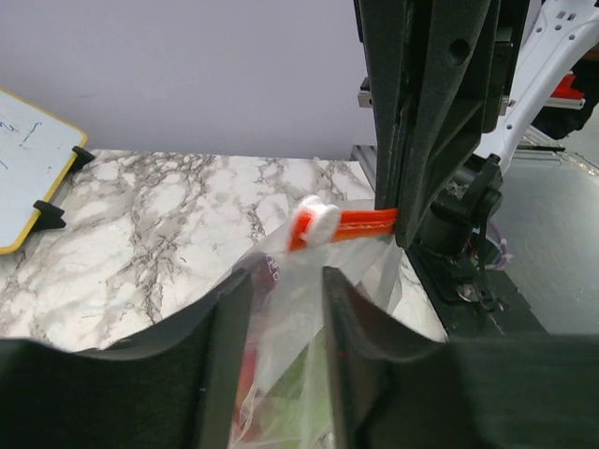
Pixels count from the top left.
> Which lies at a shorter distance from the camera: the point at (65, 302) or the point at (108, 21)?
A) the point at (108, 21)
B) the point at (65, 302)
B
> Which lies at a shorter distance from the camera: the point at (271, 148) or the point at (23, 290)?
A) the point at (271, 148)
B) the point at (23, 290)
B
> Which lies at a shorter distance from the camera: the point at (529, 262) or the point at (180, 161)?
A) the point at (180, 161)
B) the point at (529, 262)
B
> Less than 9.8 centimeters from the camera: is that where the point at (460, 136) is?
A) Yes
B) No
B
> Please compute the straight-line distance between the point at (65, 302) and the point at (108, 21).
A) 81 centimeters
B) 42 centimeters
B
